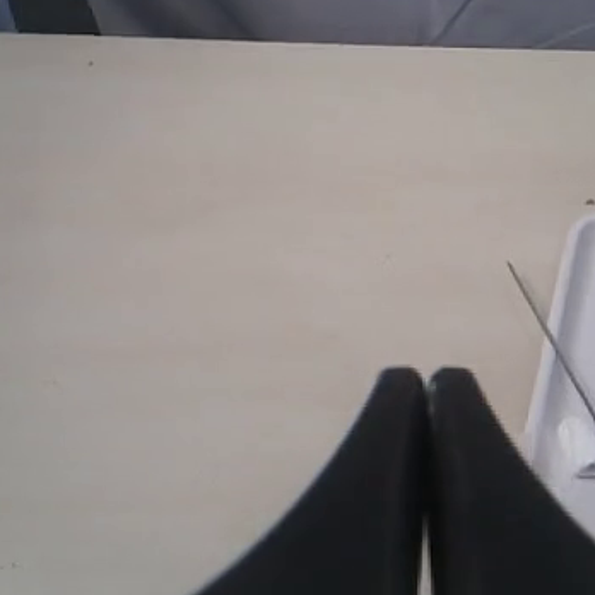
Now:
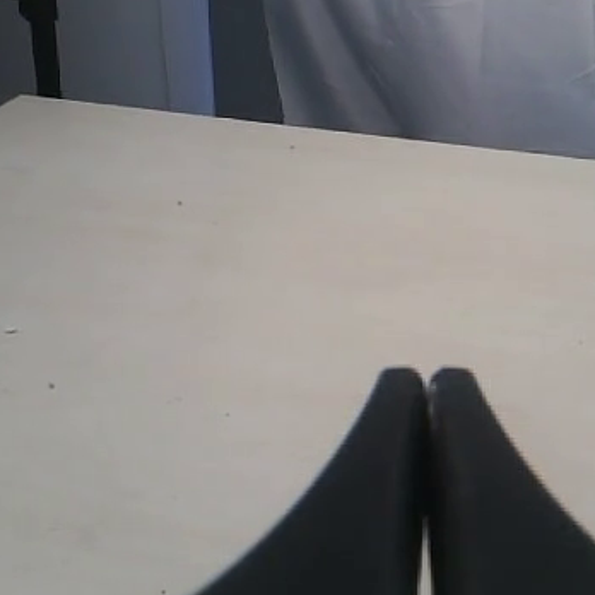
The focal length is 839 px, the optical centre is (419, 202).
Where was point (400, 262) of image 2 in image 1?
[212, 191]
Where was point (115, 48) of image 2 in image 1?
out of view
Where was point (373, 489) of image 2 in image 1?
on the gripper
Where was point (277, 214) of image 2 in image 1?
[81, 150]
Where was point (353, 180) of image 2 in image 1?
[158, 99]
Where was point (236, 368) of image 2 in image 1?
[54, 333]
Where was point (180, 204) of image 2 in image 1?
out of view
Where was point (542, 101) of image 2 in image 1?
out of view
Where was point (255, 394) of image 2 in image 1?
[75, 357]
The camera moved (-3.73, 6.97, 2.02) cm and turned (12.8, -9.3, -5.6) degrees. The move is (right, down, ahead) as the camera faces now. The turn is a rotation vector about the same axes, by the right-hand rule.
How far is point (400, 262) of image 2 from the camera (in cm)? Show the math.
Same point in image 1: (212, 191)
Lens distortion: small
Corrected for the turn = (212, 191) rotated by (-12.8, 9.3, 5.6) degrees = (343, 365)
Shift in y = 365 - 262 = 103 px
Pixels from centre = 365 - 202 = 163 px
Depth = (focal length * move down - pixels from centre * move ahead) / shift = (839 * 6.97 - 163 * 2.02) / 103 = (5847.83 - 329.26) / 103 = 5518.57 / 103 = 53.6 cm
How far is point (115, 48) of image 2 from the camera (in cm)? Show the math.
Same point in image 1: out of view, so can't triangulate
Estimated depth ≈ 100.4 cm
